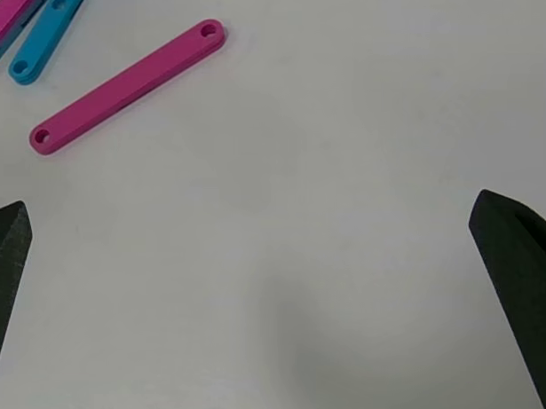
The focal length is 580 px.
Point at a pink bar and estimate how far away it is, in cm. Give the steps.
Location: (177, 56)
Edge pixels: (32, 147), (223, 26)
Size in pixels = √((223 - 32)² + (147 - 26)²) = 226 px
Physical size ≈ 12.7 cm
Depth = focal length · physical size / size in pixels = 580 · 12.7 / 226 = 32.6 cm
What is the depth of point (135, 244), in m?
0.296
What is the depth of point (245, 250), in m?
0.282
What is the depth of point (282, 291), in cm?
27.1
